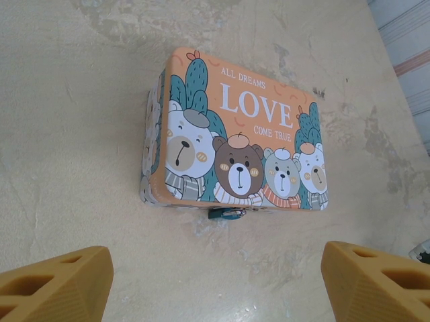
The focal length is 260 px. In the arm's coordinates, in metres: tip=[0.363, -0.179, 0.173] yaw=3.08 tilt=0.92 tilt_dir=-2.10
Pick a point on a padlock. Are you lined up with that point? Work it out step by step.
Padlock: at (226, 213)
Going straight down, the gripper lands at: (123, 253)
Offset right in the picture ≈ 0.085 m
Offset up in the picture ≈ 0.037 m
Picture right, in the arm's axes = (cos(yaw), sin(yaw)) = (cos(3.08), sin(3.08)) = (-0.998, 0.062)
Picture up, in the arm's axes = (-sin(yaw), cos(yaw)) = (-0.062, -0.998)
Move = offset right × picture right + offset up × picture up = 0.085 × (-0.998, 0.062) + 0.037 × (-0.062, -0.998) = (-0.087, -0.032) m
Target = tip + move = (0.363, -0.179) + (-0.087, -0.032) = (0.276, -0.211) m
Length of the move = √((-0.087)² + (-0.032)²) = 0.093 m
Lined up (within 0.02 m)? 0.093 ≥ 0.02, so no
